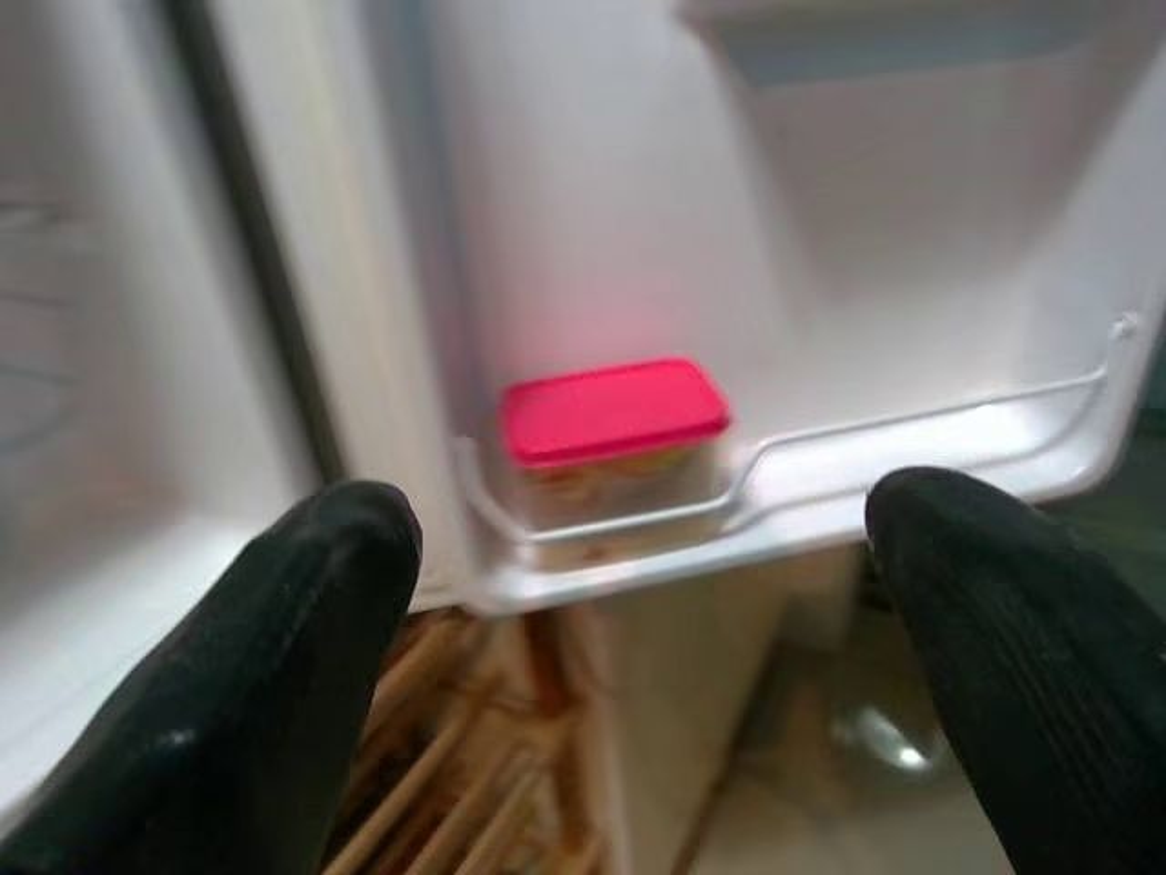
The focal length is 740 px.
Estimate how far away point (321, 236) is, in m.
0.234
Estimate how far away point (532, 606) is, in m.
0.283
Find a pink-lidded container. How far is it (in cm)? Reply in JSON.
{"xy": [613, 442], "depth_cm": 25.8}
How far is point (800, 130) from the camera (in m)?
0.271
